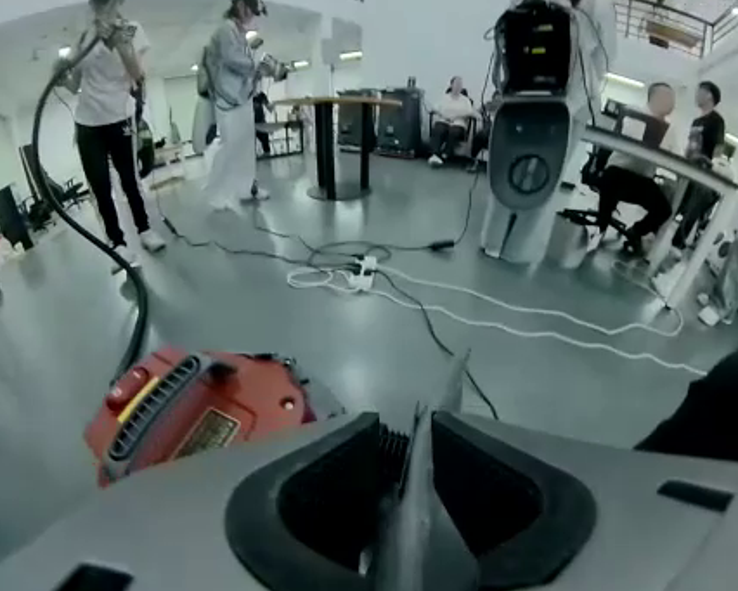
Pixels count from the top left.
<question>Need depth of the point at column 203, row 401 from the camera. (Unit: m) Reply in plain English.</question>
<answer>Seen from the camera, the point at column 203, row 401 lies at a depth of 0.205 m.</answer>
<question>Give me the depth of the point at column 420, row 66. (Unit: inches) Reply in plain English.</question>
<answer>The estimated depth of the point at column 420, row 66 from the camera is 124.9 in.</answer>
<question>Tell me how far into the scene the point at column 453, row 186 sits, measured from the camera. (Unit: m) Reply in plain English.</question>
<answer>The z-distance from the camera to the point at column 453, row 186 is 2.405 m.</answer>
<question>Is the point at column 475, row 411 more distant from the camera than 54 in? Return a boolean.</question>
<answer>False</answer>
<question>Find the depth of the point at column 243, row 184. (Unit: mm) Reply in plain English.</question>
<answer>The range from the camera to the point at column 243, row 184 is 1895 mm.</answer>
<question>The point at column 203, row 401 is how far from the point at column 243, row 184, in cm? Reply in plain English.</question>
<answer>The point at column 203, row 401 lies at a distance from the point at column 243, row 184 of about 211.6 cm.</answer>
